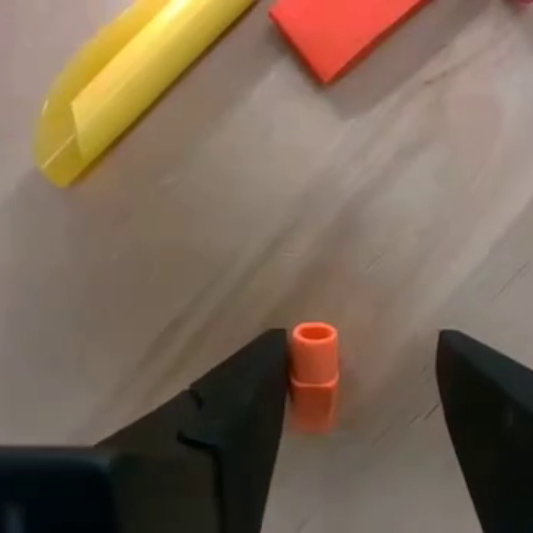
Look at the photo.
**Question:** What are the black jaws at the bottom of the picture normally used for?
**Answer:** Gripping and picking up objects

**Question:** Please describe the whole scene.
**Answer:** Two black gripper jaws come in from the bottom of the view, with a small orange hollow piece between them, next to the left jaw. A curled, shiny yellow item lies at the upper left and a flat-sided red item sits at the top. Everything rests on a pale, scuffed surface with streaks and dark scratches.

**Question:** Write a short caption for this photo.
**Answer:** A black gripper reaches around a small orange hollow piece on a pale, scuffed surface.

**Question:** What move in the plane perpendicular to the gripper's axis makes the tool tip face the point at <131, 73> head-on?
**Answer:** 49 millimetres to the left and 60 millimetres up

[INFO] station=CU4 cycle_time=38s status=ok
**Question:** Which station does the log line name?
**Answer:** CU4

